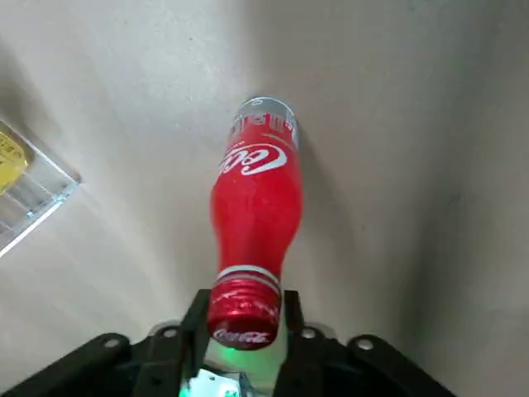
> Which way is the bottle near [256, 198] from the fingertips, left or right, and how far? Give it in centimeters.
0.4 cm right
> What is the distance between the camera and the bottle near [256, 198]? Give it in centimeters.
15.1 cm
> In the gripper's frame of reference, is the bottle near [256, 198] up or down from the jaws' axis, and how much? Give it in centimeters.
5.3 cm up
